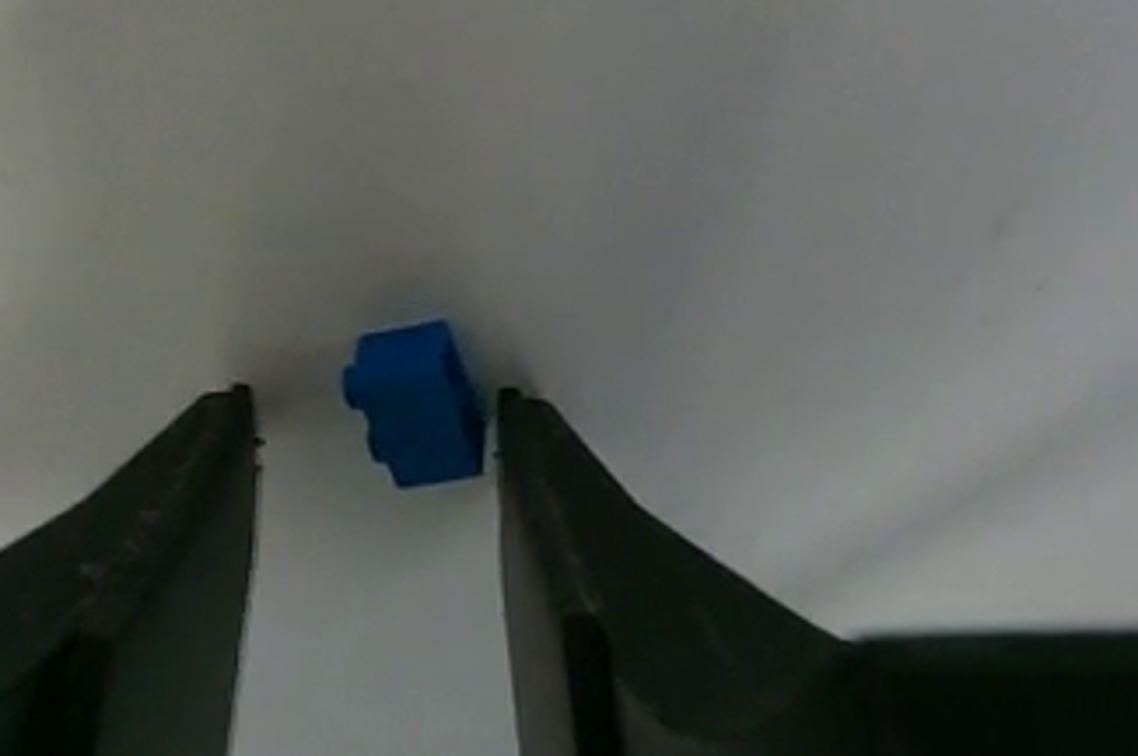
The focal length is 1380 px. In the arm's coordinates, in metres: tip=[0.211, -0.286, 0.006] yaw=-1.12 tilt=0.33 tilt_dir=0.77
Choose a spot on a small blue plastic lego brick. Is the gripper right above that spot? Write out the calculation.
Small blue plastic lego brick: pixel (407, 379)
Going straight down, the gripper lands at: (371, 420)
Offset right in the image ~ 0.004 m
Offset up in the image ~ 0.009 m
Image right, in the arm's axes = (cos(yaw), sin(yaw)) = (cos(-1.12), sin(-1.12)) = (0.436, -0.900)
Image up, in the arm's axes = (-sin(yaw), cos(yaw)) = (0.900, 0.436)
Move = offset right * image right + offset up * image up = 0.004 * (0.436, -0.900) + 0.009 * (0.900, 0.436) = (0.010, 0.000) m
Goal = tip + move = (0.211, -0.286) + (0.010, 0.000) = (0.221, -0.286) m
Length of the move = sqrt(0.010**2 + 0.000**2) = 0.010 m
Lined up (within 0.02 m)? 0.010 < 0.02, so yes
